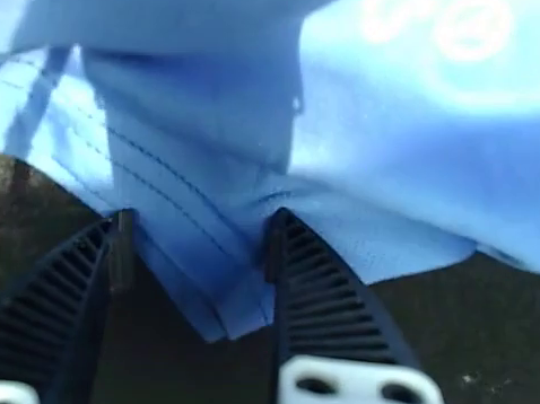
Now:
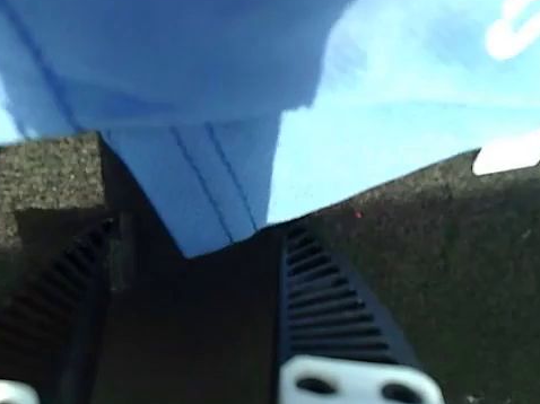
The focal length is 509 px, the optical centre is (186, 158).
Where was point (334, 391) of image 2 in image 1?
on the gripper
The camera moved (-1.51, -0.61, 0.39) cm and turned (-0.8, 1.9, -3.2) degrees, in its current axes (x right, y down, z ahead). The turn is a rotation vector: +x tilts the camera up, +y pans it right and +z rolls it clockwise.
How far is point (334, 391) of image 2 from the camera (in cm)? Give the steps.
Same point in image 1: it moves with the camera, so can't triangulate
Depth by eye: about 7.7 cm
